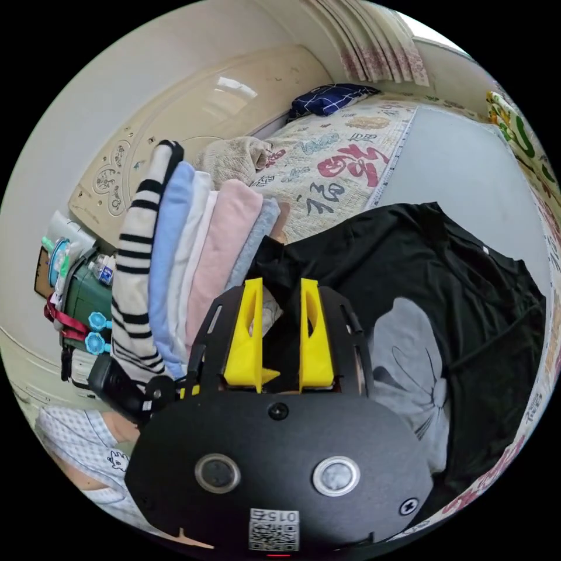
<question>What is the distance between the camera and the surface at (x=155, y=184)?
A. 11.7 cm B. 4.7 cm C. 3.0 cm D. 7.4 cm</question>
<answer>A</answer>
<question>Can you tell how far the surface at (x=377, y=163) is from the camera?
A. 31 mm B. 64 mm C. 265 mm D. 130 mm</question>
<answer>C</answer>
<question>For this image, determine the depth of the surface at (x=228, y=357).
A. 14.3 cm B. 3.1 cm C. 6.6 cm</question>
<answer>C</answer>
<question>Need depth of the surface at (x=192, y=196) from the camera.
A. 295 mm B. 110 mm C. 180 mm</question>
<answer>C</answer>
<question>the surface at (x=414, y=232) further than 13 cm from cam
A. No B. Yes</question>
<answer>B</answer>
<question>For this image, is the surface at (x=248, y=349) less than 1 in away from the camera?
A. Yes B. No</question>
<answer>B</answer>
